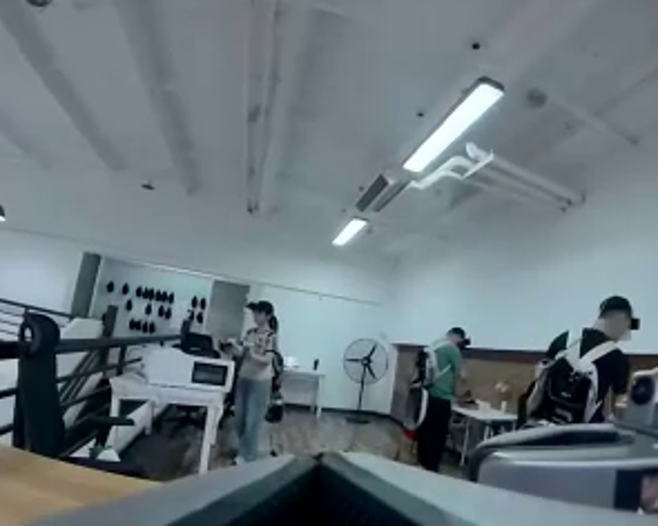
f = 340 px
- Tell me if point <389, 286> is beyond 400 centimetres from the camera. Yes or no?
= Yes
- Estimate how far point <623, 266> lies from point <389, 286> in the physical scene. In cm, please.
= 408
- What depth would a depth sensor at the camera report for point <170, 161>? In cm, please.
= 487
